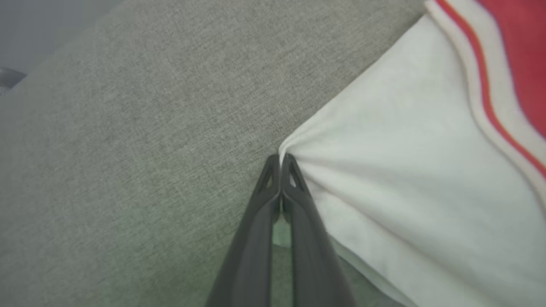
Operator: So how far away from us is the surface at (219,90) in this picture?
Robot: I'd say 9 cm.
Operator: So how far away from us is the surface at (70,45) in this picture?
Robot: I'd say 12 cm.
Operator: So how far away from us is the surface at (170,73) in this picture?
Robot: I'd say 10 cm.
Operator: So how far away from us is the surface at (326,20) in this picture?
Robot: I'd say 9 cm.
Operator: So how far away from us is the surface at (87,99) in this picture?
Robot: I'd say 11 cm.
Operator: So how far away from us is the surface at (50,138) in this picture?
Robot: I'd say 11 cm.
